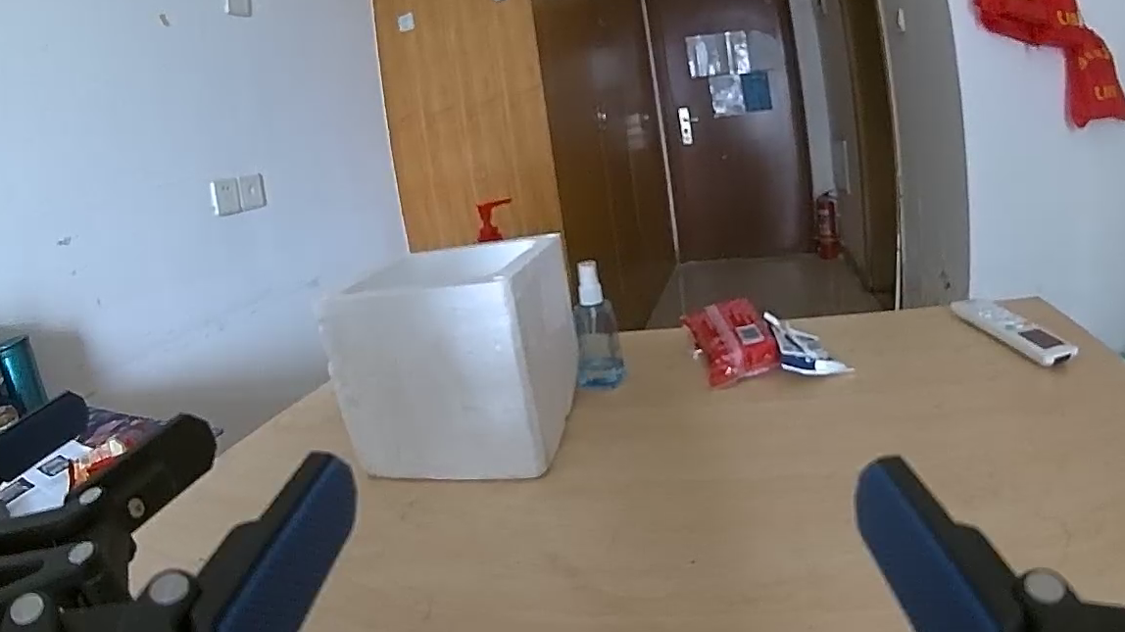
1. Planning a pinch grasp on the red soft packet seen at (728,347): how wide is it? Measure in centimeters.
7.3 cm.
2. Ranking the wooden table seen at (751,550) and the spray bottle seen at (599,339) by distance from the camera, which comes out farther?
The spray bottle.
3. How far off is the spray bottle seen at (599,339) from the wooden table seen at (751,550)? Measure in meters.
0.303 m.
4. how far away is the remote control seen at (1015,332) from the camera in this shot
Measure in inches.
19.9 in.
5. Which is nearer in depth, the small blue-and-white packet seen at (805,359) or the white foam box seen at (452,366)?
The white foam box.
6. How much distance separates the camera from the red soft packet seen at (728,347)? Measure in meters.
0.566 m.
